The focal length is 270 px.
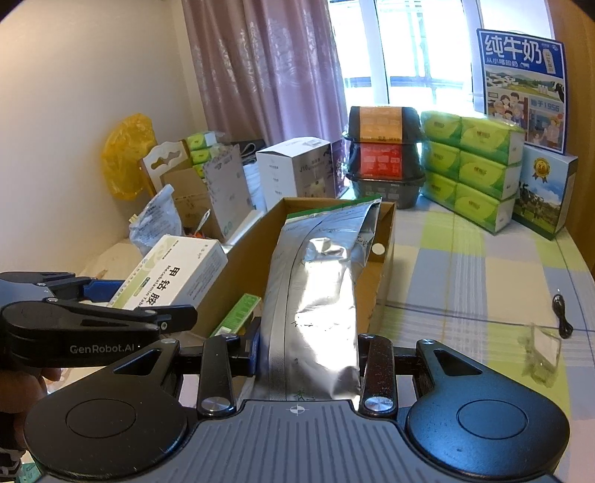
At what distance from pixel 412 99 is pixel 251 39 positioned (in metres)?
1.046

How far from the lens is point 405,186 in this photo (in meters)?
0.626

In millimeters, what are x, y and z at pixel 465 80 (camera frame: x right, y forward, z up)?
(999, 1171, 1046)

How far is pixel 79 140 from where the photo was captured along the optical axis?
1.080m

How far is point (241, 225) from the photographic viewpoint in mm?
1469

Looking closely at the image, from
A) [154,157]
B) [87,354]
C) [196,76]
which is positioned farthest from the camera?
[196,76]

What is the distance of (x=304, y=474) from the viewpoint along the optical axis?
38 mm

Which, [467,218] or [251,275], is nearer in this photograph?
[251,275]

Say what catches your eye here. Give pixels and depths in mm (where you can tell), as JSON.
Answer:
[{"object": "black cable", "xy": [561, 316]}, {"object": "cardboard box", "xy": [386, 237]}, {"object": "small green packet", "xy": [238, 312], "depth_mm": 385}, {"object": "blue milk carton", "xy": [524, 86]}, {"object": "checked bench", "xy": [464, 268], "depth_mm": 465}, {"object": "clear plastic packet", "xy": [543, 349]}]

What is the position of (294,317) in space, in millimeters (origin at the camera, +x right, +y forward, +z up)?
(-1, 103, -23)

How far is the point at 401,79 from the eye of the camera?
1358 millimetres

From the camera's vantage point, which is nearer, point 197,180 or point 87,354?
point 87,354

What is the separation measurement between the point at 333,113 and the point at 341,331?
1.624 m

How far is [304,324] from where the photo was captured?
100mm

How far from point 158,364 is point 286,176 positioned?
0.573 metres

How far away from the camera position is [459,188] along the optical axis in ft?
1.909

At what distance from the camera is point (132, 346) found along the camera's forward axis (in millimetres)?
112

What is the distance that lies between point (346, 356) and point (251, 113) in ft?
6.105
